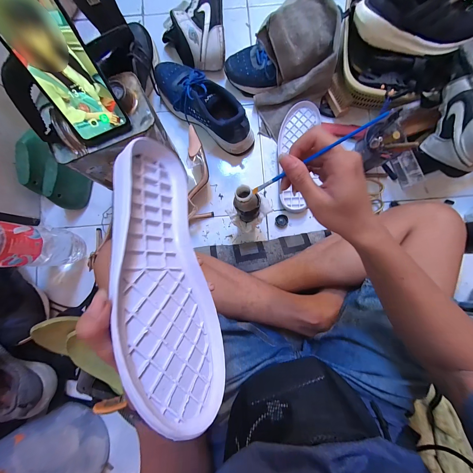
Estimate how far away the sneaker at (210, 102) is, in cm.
52.0
